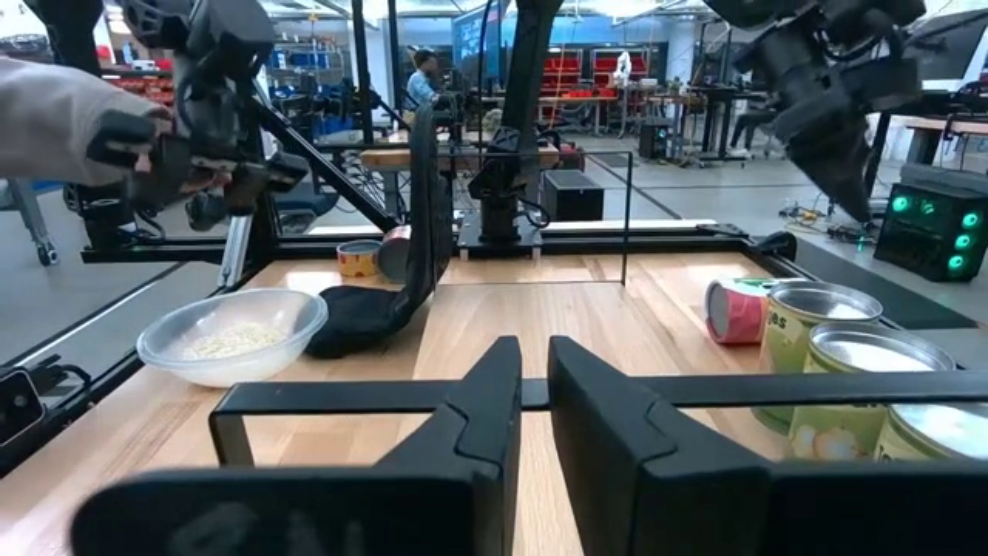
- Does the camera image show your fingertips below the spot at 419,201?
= yes
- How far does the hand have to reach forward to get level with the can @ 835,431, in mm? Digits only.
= 140
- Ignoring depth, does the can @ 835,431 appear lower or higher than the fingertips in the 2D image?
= lower
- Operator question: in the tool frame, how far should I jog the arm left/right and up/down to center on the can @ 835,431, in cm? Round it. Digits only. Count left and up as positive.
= [-19, -13]
